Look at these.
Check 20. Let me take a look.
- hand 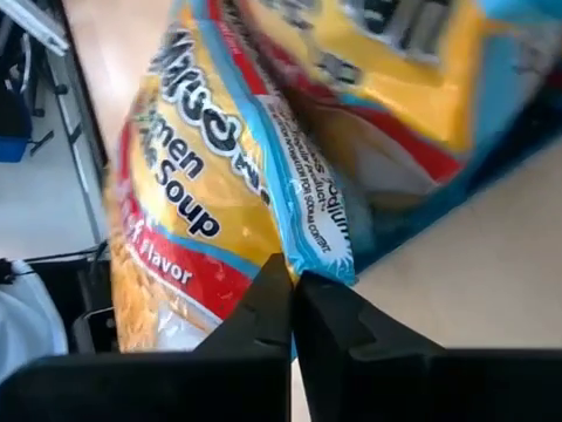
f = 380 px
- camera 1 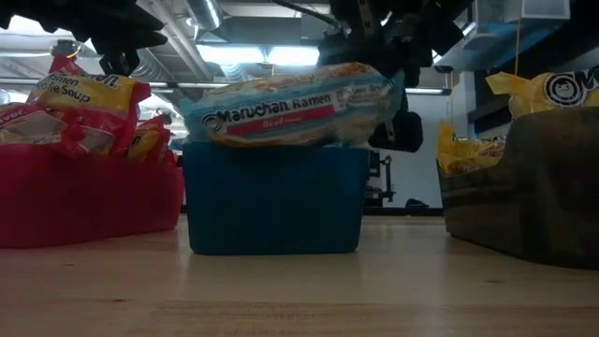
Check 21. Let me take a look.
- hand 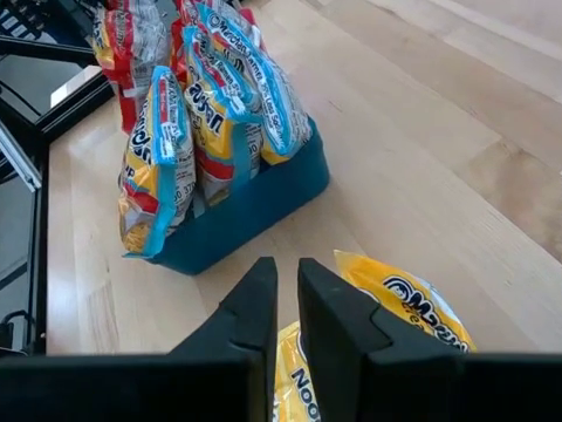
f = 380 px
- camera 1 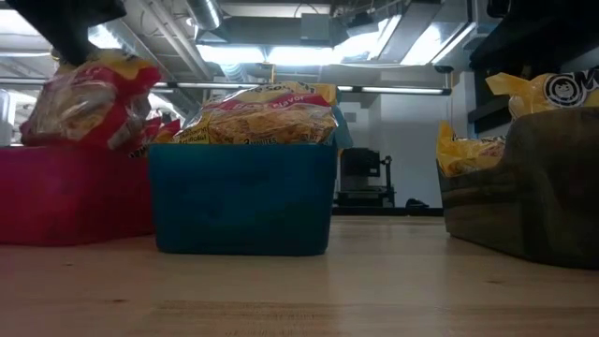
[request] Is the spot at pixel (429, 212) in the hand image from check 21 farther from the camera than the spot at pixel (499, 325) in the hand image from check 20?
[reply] Yes
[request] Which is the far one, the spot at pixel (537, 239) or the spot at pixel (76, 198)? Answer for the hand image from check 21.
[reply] The spot at pixel (76, 198)
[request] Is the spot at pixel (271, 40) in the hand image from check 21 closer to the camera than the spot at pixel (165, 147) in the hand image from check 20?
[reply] No
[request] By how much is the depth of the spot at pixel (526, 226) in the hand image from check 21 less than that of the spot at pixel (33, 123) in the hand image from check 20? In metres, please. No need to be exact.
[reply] 2.46 m
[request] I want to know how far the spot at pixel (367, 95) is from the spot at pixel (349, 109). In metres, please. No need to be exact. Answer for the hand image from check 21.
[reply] Approximately 0.02 m
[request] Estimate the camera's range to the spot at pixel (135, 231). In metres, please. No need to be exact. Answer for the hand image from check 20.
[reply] Approximately 0.12 m
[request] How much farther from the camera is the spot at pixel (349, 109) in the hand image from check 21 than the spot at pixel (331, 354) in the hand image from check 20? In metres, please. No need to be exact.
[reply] 0.32 m
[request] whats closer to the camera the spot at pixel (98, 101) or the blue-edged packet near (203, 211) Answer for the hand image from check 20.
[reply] The blue-edged packet near (203, 211)
